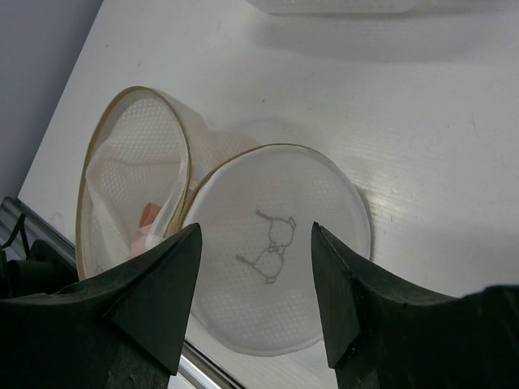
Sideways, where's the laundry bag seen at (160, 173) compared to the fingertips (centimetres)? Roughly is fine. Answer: left: 10 centimetres
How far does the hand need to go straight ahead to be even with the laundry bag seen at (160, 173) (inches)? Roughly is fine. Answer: 5 inches
